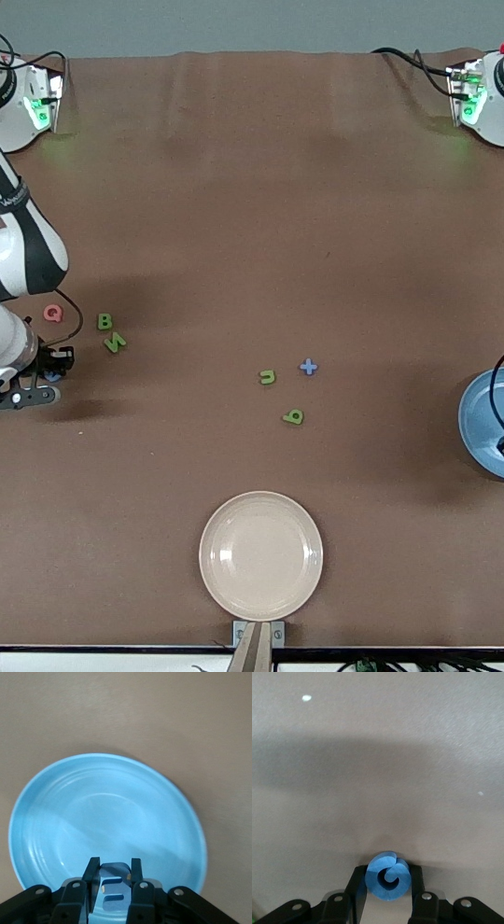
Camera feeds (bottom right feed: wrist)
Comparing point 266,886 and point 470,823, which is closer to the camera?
point 470,823

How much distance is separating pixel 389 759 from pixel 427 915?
8.9cm

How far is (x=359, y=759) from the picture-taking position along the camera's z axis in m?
0.14

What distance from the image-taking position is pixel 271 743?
0.487 feet

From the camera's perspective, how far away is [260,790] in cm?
15.6

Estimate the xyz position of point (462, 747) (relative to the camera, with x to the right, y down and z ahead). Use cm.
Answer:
(5.2, -3.1, 13.4)

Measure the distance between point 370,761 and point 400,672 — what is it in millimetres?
55

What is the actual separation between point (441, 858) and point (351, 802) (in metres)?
0.07

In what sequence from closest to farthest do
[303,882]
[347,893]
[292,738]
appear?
1. [347,893]
2. [292,738]
3. [303,882]

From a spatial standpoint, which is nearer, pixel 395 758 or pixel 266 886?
pixel 395 758

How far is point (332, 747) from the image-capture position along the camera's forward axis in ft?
0.47

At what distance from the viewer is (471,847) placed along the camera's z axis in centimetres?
14.6

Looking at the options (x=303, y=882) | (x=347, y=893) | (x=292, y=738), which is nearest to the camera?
(x=347, y=893)

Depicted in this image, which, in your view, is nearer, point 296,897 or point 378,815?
point 378,815

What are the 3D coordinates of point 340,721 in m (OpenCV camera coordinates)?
(-0.023, -0.047, 0.140)

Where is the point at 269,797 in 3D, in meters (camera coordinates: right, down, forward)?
(-0.071, 0.000, 0.157)

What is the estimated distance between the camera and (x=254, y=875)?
172 mm

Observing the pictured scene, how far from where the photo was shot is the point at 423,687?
129mm

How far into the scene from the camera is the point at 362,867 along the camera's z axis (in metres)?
0.16

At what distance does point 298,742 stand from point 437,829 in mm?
105

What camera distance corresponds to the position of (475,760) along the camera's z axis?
13.4cm

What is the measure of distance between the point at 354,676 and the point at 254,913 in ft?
0.60

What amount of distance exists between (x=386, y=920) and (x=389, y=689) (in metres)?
0.16
